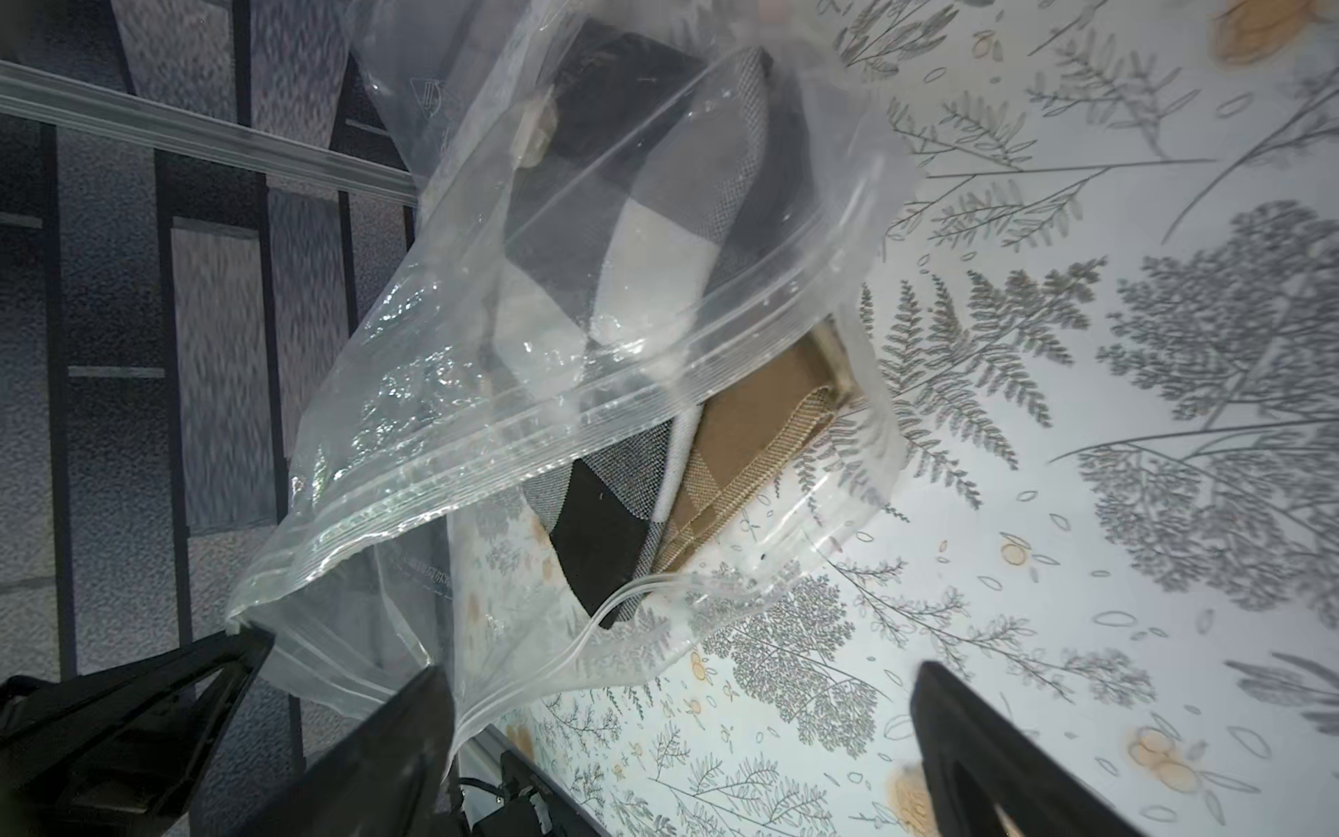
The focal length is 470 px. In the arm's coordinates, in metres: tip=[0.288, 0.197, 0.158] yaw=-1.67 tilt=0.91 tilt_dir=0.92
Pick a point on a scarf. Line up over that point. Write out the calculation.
Scarf: at (616, 535)
Where the gripper would land: (943, 545)
Gap right in the image ≈ -0.172 m
Gap up in the image ≈ -0.023 m, ignoring height (the point only appears above the landing spot because of the viewpoint)
Image right, in the arm's axes = (cos(yaw), sin(yaw)) = (cos(-1.67), sin(-1.67)) = (-0.099, -0.995)
Image up, in the arm's axes = (-sin(yaw), cos(yaw)) = (0.995, -0.099)
Move = gap right × image right + gap up × image up = -0.172 × (-0.099, -0.995) + (-0.023) × (0.995, -0.099) = (-0.006, 0.173) m
New position = tip + move = (0.288, 0.197) + (-0.006, 0.173) = (0.282, 0.370) m
Length of the move = √((-0.006)² + 0.173²) = 0.173 m
Already lined up (within 0.02 m)? 0.173 ≥ 0.02, so no
